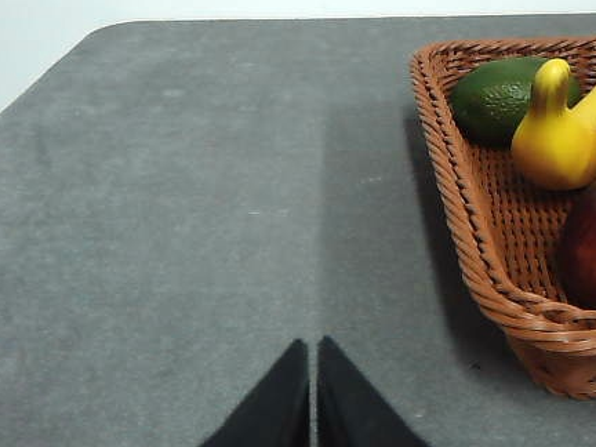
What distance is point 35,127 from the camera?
1.593ft

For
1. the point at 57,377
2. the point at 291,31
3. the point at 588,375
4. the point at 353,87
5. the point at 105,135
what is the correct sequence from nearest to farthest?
the point at 588,375, the point at 57,377, the point at 105,135, the point at 353,87, the point at 291,31

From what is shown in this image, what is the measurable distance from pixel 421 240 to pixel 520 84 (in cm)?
12.0

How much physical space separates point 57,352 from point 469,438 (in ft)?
0.596

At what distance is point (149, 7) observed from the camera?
0.703m

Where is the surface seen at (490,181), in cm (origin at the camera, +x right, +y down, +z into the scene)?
(11.6, -2.5, 37.5)

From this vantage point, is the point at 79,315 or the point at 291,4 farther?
the point at 291,4

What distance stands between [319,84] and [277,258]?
9.78 inches

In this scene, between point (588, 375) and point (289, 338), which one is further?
point (289, 338)

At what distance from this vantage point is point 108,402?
26.3 centimetres

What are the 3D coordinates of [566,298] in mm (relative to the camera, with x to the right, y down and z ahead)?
(124, 35, 288)

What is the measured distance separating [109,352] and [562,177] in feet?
0.785

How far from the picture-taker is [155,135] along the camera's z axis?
0.467 m

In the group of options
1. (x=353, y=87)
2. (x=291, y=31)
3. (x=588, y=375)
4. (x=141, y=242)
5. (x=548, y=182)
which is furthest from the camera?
(x=291, y=31)

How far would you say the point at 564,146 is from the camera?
0.311m

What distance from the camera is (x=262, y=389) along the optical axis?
10.1 cm

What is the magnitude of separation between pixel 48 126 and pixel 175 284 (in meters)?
0.233

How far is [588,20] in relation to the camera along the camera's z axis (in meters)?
0.668

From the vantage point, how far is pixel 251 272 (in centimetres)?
33.0

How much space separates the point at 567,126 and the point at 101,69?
0.445 m

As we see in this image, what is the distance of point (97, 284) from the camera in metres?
0.326

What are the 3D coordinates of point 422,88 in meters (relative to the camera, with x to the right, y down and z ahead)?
(0.075, -0.081, 0.373)

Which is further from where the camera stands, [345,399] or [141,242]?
[141,242]
